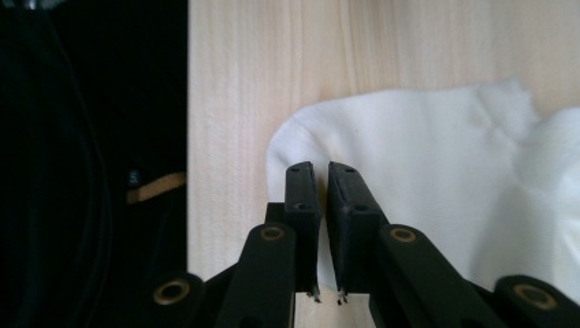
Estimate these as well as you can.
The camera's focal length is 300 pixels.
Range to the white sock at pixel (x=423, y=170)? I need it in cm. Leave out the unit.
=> 13.6
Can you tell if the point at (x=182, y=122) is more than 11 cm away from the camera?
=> Yes.
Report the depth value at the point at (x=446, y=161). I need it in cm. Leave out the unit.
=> 13.6
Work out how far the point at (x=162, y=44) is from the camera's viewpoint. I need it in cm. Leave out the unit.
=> 25.9
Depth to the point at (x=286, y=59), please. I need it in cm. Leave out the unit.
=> 15.1
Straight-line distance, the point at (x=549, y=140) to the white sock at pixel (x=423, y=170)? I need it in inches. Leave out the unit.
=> 2.1
